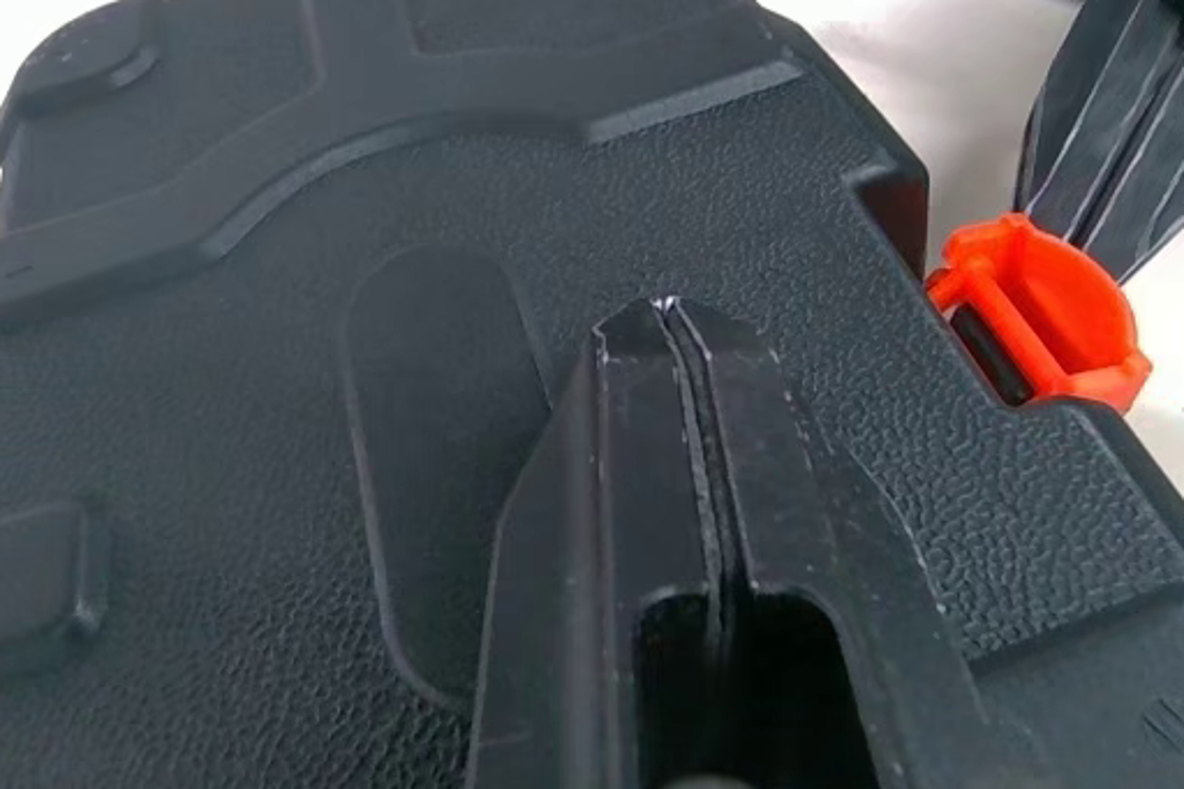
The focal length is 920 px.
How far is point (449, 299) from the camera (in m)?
0.110
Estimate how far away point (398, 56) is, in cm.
14.1
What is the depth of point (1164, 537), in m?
0.084
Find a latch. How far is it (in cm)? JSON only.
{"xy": [1034, 313], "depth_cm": 11.4}
